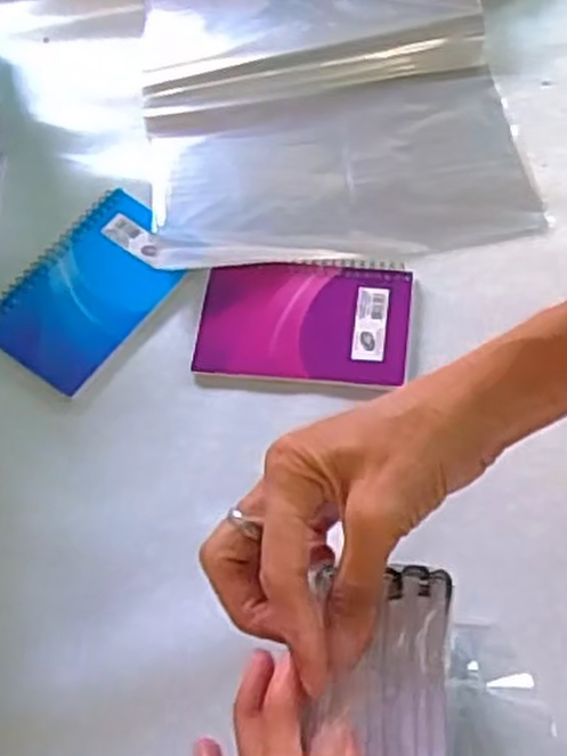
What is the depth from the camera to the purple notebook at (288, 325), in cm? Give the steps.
Edge pixels: (199, 315), (411, 330)
Real span across the view ≈ 13.4 cm
Apparent span = √((411 - 199)² + (330 - 315)²) = 213 px
Focal length ≈ 900 px
Depth = focal length · real span / apparent span = 900 · 13.4 / 213 = 56.6 cm
